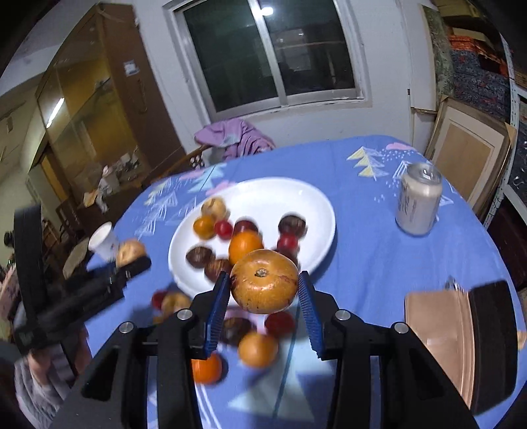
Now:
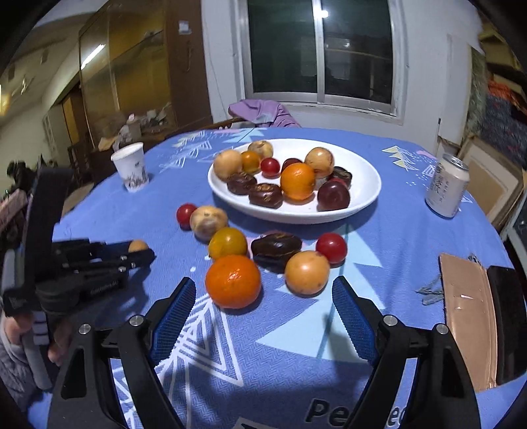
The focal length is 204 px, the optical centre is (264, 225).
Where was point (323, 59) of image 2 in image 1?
[276, 61]
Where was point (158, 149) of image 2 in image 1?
[132, 210]
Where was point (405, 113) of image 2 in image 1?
[372, 93]
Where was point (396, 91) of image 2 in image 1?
[357, 72]
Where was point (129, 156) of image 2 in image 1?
[104, 242]
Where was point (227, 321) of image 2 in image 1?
[206, 392]
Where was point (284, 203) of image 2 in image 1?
hidden
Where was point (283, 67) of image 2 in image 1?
[238, 79]
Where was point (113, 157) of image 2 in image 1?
[90, 244]
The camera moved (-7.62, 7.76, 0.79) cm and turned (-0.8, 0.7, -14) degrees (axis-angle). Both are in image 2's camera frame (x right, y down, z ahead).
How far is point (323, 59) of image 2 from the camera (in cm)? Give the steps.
Match in image 1: (276, 61)
Lens distortion: too large to triangulate
Depth ~ 98.3 cm
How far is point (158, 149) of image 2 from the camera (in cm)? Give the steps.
Match in image 1: (132, 210)
Lens distortion: too large to triangulate
Depth ~ 53.2 cm
